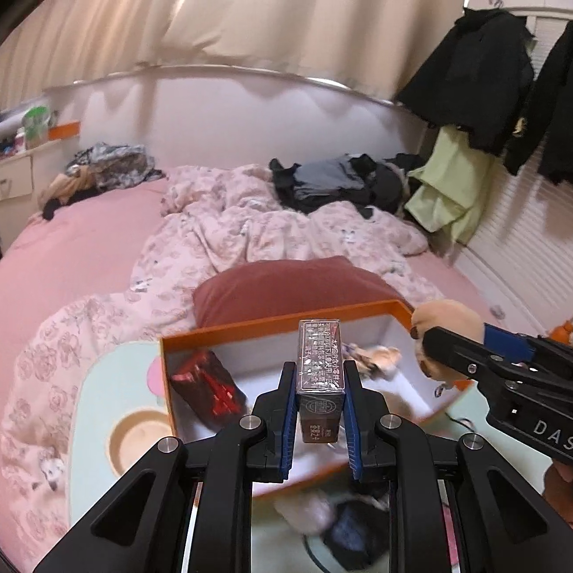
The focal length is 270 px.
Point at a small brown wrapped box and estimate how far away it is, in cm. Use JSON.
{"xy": [320, 375], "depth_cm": 10.3}
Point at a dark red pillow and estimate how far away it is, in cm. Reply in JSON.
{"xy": [284, 287], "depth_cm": 33.8}
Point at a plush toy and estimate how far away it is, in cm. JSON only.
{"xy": [444, 318], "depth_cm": 14.9}
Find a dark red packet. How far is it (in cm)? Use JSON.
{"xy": [207, 388], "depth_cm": 17.5}
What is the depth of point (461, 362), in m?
0.123
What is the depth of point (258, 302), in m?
0.314
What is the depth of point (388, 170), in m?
1.113
